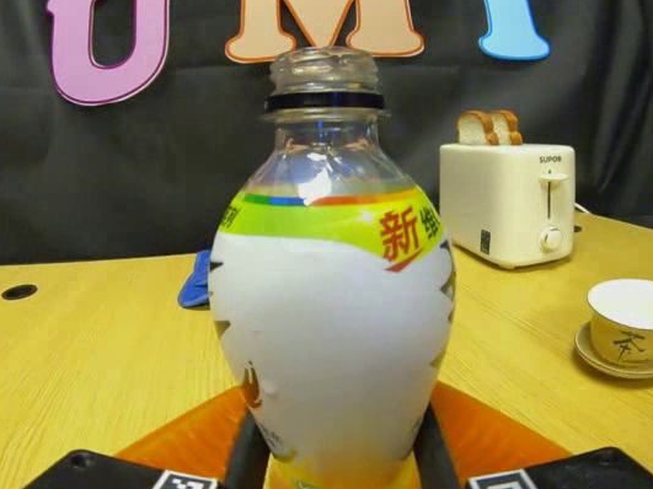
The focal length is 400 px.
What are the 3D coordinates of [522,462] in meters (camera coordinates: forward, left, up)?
(0.077, -0.048, -0.065)

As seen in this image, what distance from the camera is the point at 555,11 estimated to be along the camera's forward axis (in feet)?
2.153

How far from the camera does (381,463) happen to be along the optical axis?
10.4 centimetres

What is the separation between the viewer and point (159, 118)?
639 millimetres

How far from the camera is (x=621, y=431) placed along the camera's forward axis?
16.0 cm

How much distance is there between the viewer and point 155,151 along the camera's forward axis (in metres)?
0.659

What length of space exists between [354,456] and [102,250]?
2.476ft

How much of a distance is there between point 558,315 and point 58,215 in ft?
2.764

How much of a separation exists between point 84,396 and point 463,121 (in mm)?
638

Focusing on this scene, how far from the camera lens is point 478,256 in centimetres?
56.0

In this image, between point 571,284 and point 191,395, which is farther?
point 571,284

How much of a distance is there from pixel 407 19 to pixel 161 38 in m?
0.478

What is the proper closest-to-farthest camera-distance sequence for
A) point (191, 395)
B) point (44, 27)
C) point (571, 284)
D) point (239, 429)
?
point (239, 429), point (191, 395), point (571, 284), point (44, 27)

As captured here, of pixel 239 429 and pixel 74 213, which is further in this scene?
pixel 74 213

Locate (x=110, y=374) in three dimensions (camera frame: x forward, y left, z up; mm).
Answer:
(279, 181, -127)

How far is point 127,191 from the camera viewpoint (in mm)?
673

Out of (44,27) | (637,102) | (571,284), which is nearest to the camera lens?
(571,284)

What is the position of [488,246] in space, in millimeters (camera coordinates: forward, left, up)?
(510, -223, -6)

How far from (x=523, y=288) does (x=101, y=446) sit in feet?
1.480

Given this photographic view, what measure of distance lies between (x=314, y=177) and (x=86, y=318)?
0.422 meters

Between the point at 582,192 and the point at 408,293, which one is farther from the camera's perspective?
the point at 582,192

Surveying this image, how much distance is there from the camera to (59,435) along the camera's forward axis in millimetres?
193

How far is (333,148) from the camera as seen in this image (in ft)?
0.279
